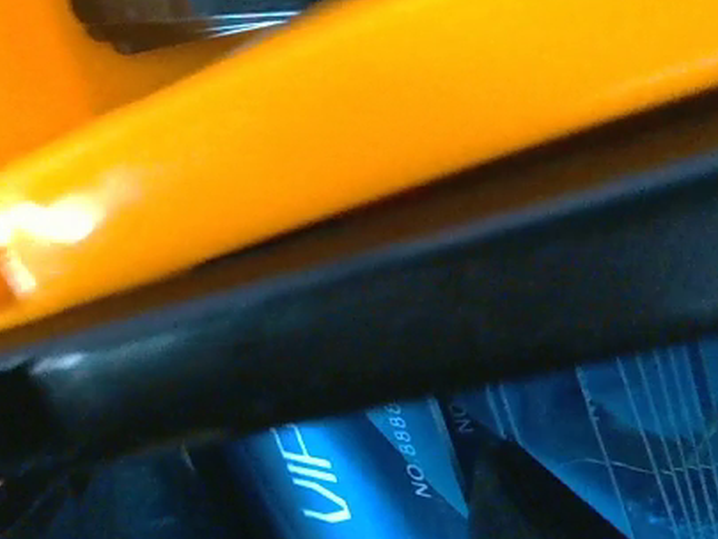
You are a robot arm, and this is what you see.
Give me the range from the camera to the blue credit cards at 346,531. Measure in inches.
About 4.8 in.

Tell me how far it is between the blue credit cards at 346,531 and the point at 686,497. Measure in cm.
About 5.4 cm.

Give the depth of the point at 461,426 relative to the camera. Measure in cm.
About 11.3 cm.

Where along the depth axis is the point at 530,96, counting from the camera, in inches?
About 1.6 in.

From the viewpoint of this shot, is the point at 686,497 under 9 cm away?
No.

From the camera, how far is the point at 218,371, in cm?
About 4.2 cm.

